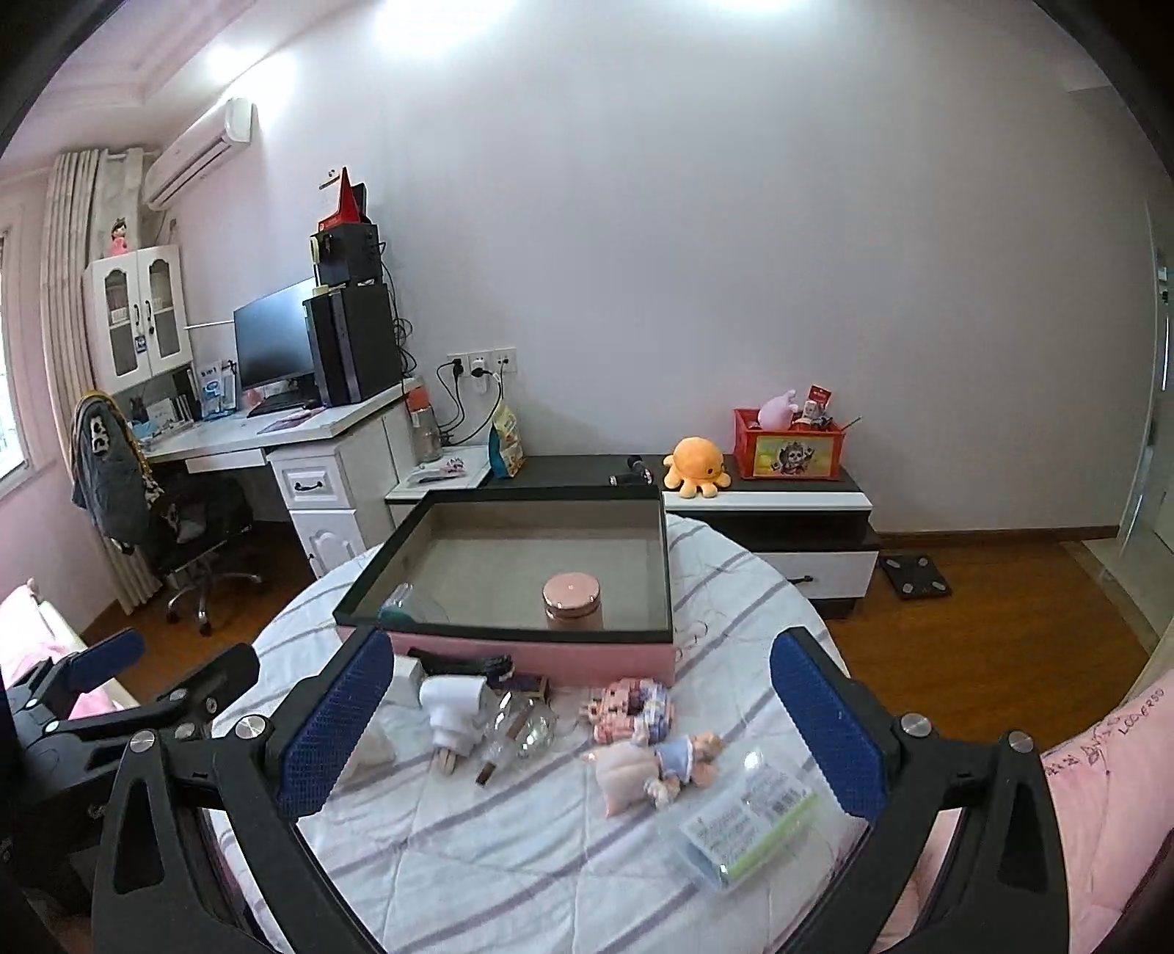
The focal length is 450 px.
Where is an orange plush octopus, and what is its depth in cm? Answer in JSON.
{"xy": [695, 461], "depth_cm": 122.6}
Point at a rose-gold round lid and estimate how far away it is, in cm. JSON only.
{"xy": [572, 594], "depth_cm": 34.5}
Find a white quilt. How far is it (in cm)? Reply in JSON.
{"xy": [519, 866], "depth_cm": 20.0}
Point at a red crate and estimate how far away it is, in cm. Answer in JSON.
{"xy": [768, 455], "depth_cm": 126.3}
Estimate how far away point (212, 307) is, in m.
1.51
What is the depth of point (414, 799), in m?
0.24
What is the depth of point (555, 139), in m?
1.10
